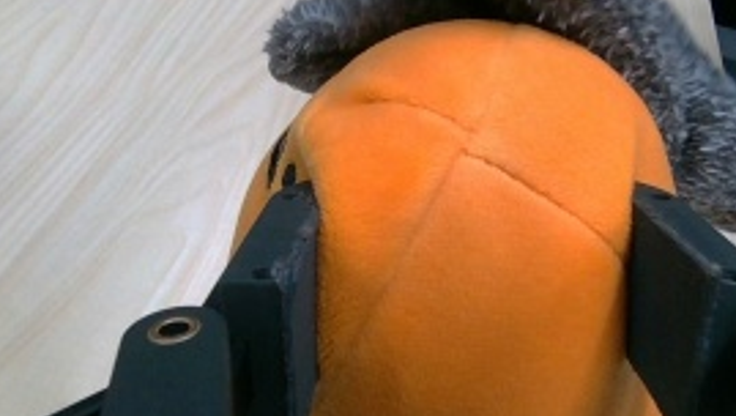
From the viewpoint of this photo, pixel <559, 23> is 4.4 in away.
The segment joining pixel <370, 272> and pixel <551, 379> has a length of 1.1 in.
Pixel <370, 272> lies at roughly 3.2 in from the camera.
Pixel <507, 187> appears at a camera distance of 3.2 in.
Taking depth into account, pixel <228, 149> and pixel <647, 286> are 9.0 in apart.
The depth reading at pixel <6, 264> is 9.6 in.
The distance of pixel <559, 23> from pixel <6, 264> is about 9.0 in.
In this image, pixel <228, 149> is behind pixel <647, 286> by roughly 7.9 in.
